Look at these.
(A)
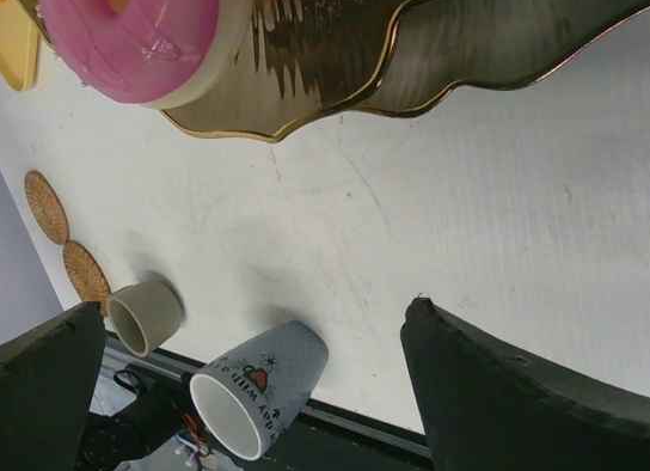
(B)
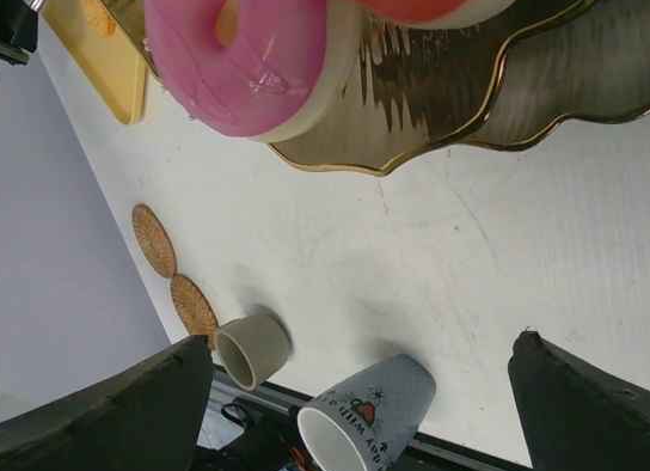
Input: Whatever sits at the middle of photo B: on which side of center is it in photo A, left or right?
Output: left
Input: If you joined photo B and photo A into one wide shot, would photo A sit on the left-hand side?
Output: no
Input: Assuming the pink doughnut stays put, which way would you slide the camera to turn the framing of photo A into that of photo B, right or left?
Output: left
